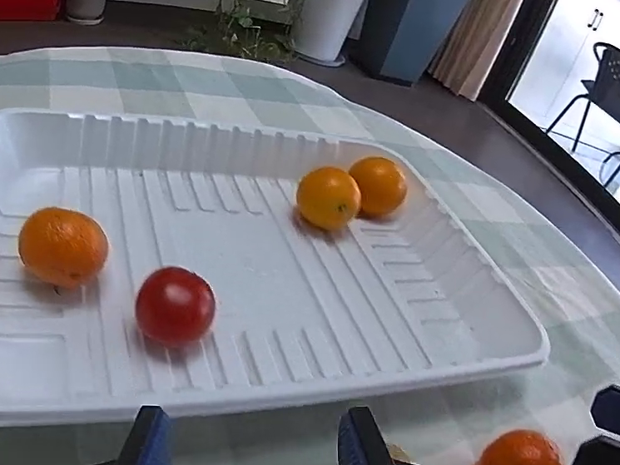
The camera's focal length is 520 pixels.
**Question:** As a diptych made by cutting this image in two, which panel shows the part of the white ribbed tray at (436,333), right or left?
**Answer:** right

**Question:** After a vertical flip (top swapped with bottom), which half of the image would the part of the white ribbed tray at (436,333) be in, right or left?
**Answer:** right

